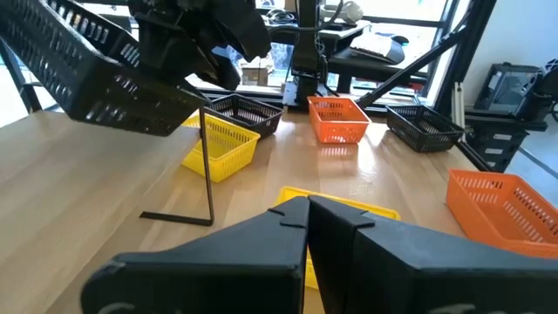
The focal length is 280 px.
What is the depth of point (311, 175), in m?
0.53
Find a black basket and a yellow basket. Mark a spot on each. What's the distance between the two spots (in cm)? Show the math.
Black basket: pixel (431, 134), depth ≈ 60.2 cm
Yellow basket: pixel (231, 140), depth ≈ 56.7 cm
Gap in the image plane ≈ 42.1 cm
Depth gap = 60.2 − 56.7 = 3.5 cm
Total distance = √(gap in the image plane² + depth gap²) = √(42.1² + 3.5²) = 42.2 cm
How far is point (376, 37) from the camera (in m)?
1.24
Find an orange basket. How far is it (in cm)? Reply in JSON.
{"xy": [506, 217], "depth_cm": 45.5}
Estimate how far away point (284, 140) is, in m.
0.65
